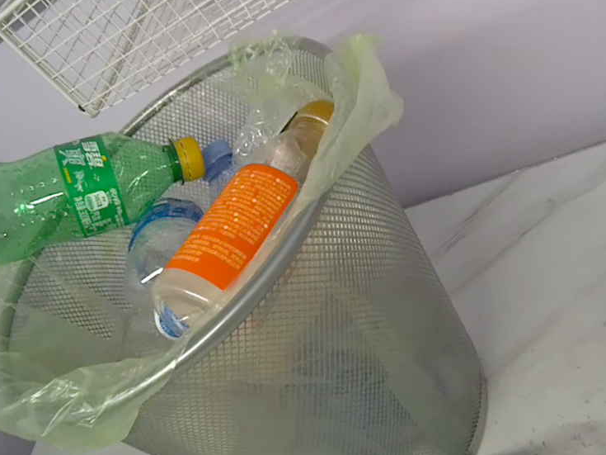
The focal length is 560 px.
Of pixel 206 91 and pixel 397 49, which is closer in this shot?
pixel 206 91

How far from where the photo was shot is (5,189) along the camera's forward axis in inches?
14.32

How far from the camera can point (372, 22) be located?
521 mm

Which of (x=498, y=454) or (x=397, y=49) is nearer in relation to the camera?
(x=498, y=454)

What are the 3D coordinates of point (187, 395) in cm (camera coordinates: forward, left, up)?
(25.6, 5.3, -7.3)

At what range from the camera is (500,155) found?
59.6cm

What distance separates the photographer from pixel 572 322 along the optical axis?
445 millimetres

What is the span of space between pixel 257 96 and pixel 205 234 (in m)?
0.155

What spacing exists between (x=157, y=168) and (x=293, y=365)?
0.191 metres

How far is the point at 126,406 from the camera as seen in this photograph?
242mm

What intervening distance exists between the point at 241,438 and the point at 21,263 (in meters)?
0.211

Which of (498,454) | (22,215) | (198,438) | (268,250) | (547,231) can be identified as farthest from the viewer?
(547,231)

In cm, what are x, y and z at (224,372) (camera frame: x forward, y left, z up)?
(25.5, 3.6, -6.3)

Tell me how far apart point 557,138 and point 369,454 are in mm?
386

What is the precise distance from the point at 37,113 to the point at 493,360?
1.814 ft

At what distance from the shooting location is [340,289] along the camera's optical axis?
280 millimetres

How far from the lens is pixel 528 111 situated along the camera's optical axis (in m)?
0.556

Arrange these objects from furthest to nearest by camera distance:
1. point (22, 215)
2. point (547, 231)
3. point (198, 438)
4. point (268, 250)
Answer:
point (547, 231) → point (22, 215) → point (198, 438) → point (268, 250)

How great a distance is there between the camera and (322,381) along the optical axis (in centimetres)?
29.2

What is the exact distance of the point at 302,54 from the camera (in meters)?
0.355

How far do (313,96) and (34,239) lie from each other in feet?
0.672

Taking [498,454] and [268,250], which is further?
[498,454]

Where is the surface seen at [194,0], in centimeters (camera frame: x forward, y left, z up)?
(49.4, 9.2, 18.2)
